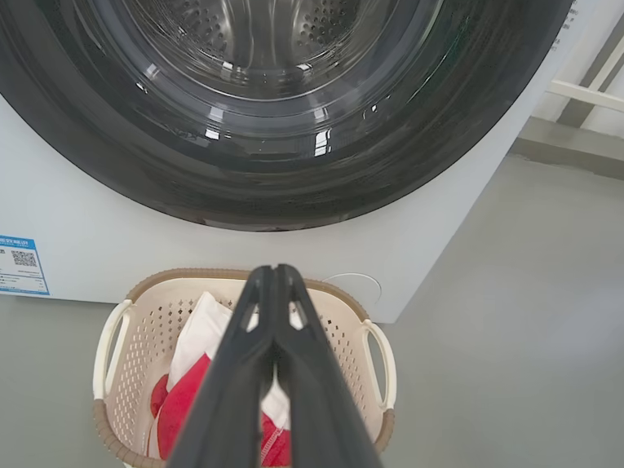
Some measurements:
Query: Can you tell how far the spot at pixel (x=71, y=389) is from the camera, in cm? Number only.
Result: 44.2
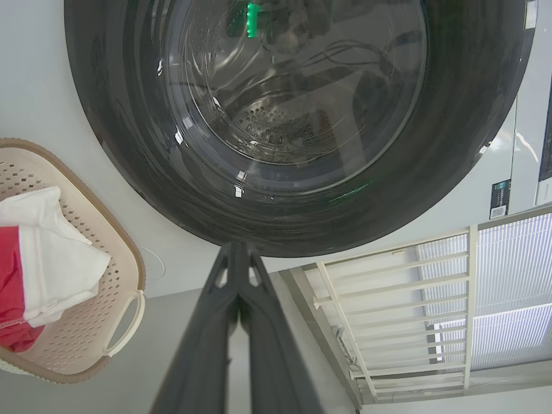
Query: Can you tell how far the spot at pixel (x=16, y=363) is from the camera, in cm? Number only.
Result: 25.6
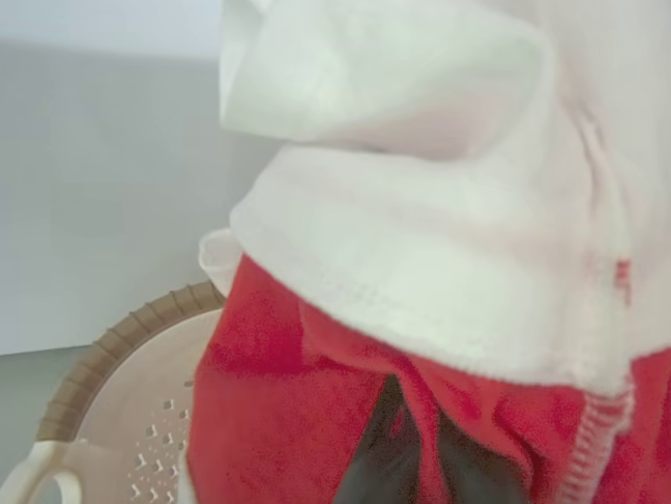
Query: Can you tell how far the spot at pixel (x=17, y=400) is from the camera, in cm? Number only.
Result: 33.4
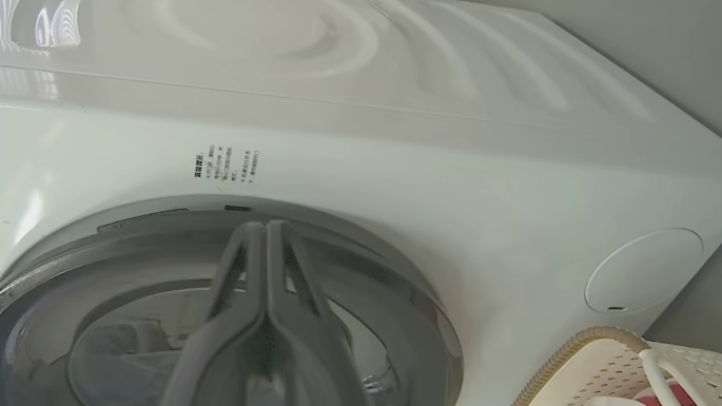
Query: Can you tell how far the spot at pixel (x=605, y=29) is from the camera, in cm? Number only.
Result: 73.6
